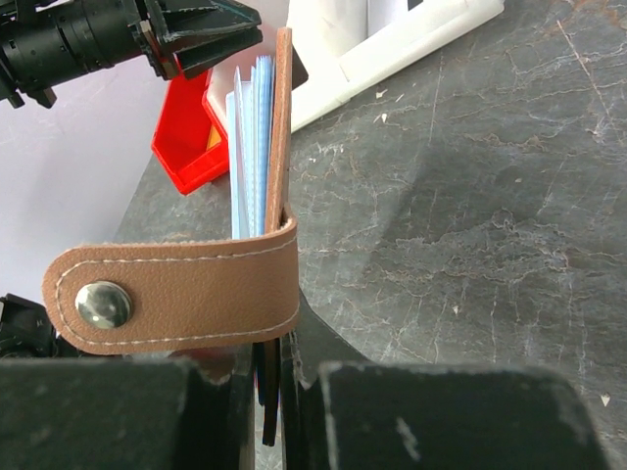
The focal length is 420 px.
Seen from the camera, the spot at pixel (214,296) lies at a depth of 7.3 cm.
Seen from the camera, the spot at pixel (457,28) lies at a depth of 26.3 cm.
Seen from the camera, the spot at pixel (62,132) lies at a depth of 69.0 cm.
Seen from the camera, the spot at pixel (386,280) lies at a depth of 27.0 cm.
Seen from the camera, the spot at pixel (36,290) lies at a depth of 73.4 cm.
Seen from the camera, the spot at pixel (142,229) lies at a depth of 62.1 cm.
